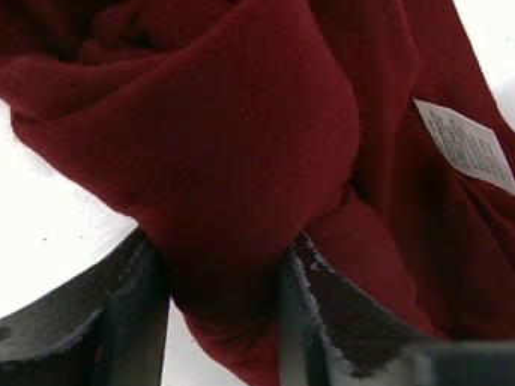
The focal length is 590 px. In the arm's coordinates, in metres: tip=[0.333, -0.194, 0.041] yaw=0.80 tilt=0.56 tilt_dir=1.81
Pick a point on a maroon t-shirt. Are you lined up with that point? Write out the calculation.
Maroon t-shirt: at (206, 12)
Going straight down, the gripper lands at: (225, 229)
Offset right in the picture ≈ -0.003 m
Offset up in the picture ≈ 0.053 m
Picture right, in the arm's axes = (cos(yaw), sin(yaw)) = (cos(0.80), sin(0.80)) = (0.697, 0.717)
Picture up, in the arm's axes = (-sin(yaw), cos(yaw)) = (-0.717, 0.697)
Move = offset right × picture right + offset up × picture up = -0.003 × (0.697, 0.717) + 0.053 × (-0.717, 0.697) = (-0.040, 0.035) m
New position = tip + move = (0.333, -0.194) + (-0.040, 0.035) = (0.293, -0.159) m
Length of the move = √((-0.040)² + 0.035²) = 0.053 m
Lined up (within 0.02 m)? 0.053 ≥ 0.02, so no
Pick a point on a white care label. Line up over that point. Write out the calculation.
White care label: at (469, 144)
Going straight down, the gripper lands at: (225, 229)
Offset right in the picture ≈ 0.091 m
Offset up in the picture ≈ 0.003 m
Picture right, in the arm's axes = (cos(yaw), sin(yaw)) = (cos(0.80), sin(0.80)) = (0.697, 0.717)
Picture up, in the arm's axes = (-sin(yaw), cos(yaw)) = (-0.717, 0.697)
Move = offset right × picture right + offset up × picture up = 0.091 × (0.697, 0.717) + 0.003 × (-0.717, 0.697) = (0.061, 0.067) m
New position = tip + move = (0.333, -0.194) + (0.061, 0.067) = (0.394, -0.127) m
Length of the move = √(0.061² + 0.067²) = 0.091 m
Lined up already (within 0.02 m)? 0.091 ≥ 0.02, so no
